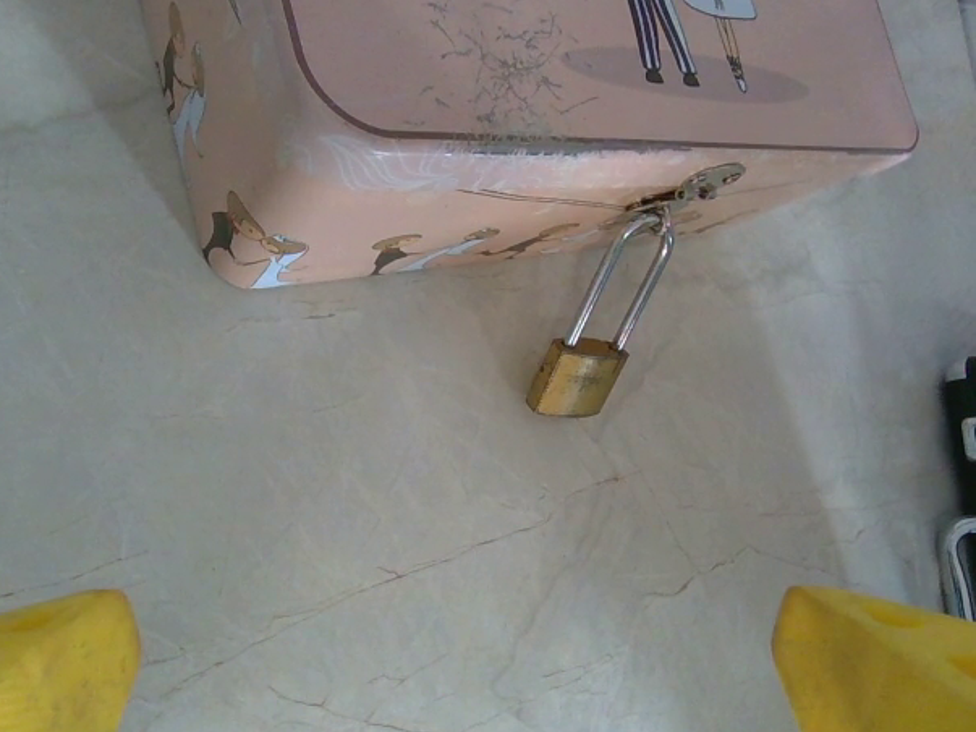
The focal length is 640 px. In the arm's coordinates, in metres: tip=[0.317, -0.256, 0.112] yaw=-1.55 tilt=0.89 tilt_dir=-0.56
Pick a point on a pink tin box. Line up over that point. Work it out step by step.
Pink tin box: pixel (588, 89)
Spot straight below the gripper: (260, 592)
Offset right in the image ≈ 0.036 m
Offset up in the image ≈ 0.108 m
Image right, in the arm's axes = (cos(yaw), sin(yaw)) = (cos(-1.55), sin(-1.55)) = (0.021, -1.000)
Image up, in the arm's axes = (-sin(yaw), cos(yaw)) = (1.000, 0.021)
Move = offset right × image right + offset up × image up = 0.036 × (0.021, -1.000) + 0.108 × (1.000, 0.021) = (0.109, -0.034) m
Target = tip + move = (0.317, -0.256) + (0.109, -0.034) = (0.426, -0.290) m
Distance to move = √(0.109² + (-0.034)²) = 0.114 m
Already lined up (within 0.02 m)? 0.114 ≥ 0.02, so no
